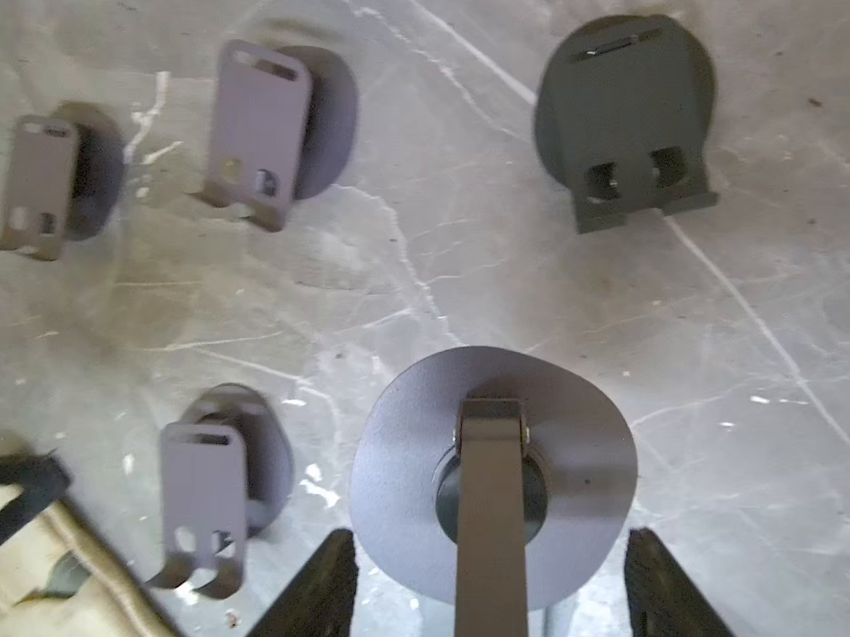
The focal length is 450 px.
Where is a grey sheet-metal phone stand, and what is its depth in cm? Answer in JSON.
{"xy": [226, 450], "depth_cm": 25.0}
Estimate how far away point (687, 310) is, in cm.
21.3
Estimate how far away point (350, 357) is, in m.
0.26
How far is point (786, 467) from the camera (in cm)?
20.1
